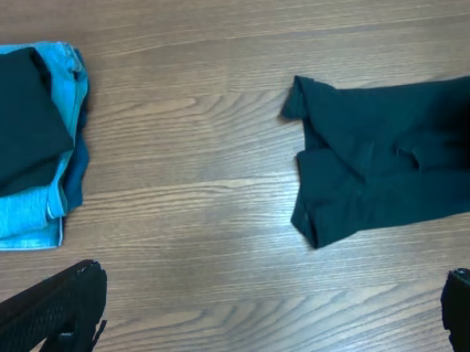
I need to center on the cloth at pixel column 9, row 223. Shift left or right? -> I'm going with left.
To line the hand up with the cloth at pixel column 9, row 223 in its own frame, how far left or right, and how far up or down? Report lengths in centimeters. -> It's 30.5 cm left and 17.7 cm down.
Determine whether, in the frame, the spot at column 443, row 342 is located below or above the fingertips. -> In the frame, the spot at column 443, row 342 is below the fingertips.
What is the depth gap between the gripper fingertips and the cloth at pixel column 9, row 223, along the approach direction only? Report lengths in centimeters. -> The cloth at pixel column 9, row 223: 25.7 cm.
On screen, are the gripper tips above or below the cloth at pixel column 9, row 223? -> The gripper tips appear below the cloth at pixel column 9, row 223 in the photo.
